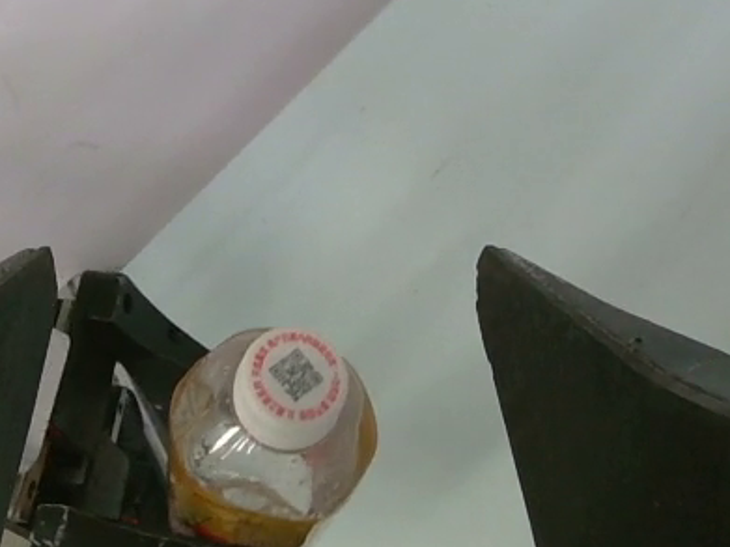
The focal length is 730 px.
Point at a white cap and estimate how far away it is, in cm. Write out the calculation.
Location: (292, 381)
Edge pixels: (263, 443), (316, 336)
Size in the image = sqrt((316 - 263)^2 + (443 - 336)^2) = 119 px
Physical size: about 3.2 cm
Distance from the camera = focal length * physical size / size in the image = 730 * 3.2 / 119 = 19.6 cm
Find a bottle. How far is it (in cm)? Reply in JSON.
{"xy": [271, 415], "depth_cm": 19.0}
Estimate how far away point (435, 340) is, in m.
0.56
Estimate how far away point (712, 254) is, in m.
0.48
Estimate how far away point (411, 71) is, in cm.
76.4
